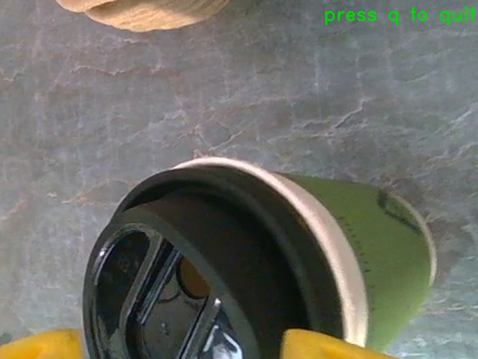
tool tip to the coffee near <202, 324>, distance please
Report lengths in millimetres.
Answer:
around 33 millimeters
